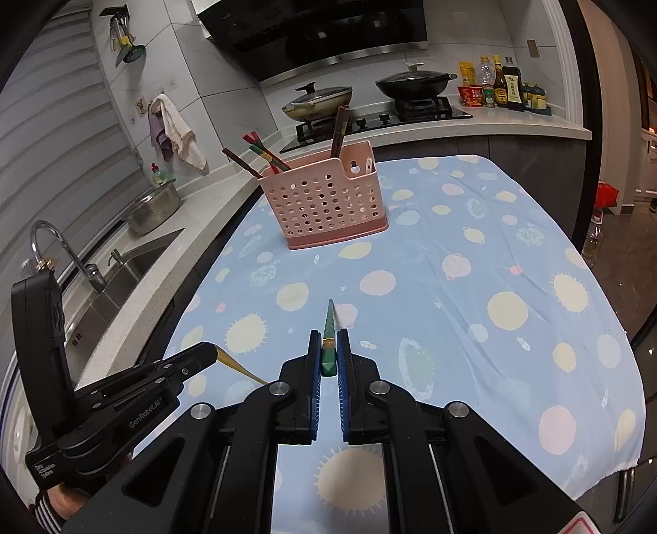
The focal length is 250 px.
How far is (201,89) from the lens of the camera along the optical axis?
660 mm

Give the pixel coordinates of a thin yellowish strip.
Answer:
[240, 364]

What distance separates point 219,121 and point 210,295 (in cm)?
75.2

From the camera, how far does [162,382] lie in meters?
0.108

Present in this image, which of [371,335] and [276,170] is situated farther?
[276,170]

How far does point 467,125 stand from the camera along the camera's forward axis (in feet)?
2.047

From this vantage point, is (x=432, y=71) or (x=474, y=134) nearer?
(x=474, y=134)

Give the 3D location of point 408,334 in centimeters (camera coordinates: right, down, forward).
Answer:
(8.6, 6.4, 26.5)

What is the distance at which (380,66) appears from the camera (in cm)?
93.9

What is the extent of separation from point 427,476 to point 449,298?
0.875ft

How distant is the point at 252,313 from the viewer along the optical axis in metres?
0.360

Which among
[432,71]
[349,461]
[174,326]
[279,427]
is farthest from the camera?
[432,71]

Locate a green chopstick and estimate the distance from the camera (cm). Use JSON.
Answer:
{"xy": [329, 341], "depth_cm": 12.2}

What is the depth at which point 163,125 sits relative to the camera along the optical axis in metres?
0.697

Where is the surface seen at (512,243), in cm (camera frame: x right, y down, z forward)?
(27.0, -4.9, 30.6)

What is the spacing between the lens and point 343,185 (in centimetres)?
37.0

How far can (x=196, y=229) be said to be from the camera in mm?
552

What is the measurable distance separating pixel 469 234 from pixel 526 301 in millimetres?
147

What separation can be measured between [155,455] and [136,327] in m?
0.415
